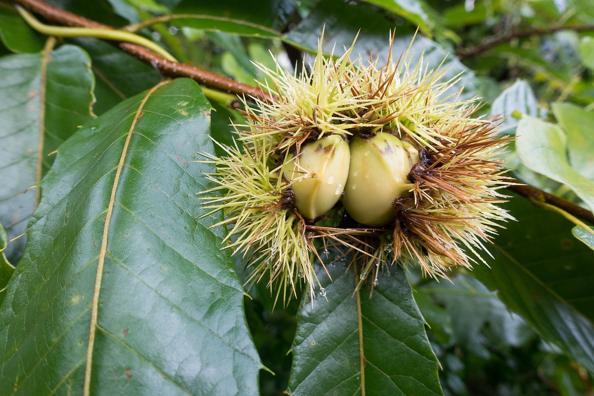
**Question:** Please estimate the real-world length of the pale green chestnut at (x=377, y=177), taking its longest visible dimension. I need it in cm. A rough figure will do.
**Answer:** about 3 cm

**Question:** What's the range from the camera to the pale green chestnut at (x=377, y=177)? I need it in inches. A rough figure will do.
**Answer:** about 5 in

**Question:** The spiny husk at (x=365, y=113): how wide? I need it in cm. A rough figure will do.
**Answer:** about 8 cm

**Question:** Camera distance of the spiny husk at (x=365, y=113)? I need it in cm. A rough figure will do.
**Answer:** about 14 cm

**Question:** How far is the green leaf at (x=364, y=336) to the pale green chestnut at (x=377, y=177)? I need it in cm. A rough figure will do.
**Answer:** about 5 cm

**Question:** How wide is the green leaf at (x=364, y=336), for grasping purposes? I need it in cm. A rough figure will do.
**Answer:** about 4 cm

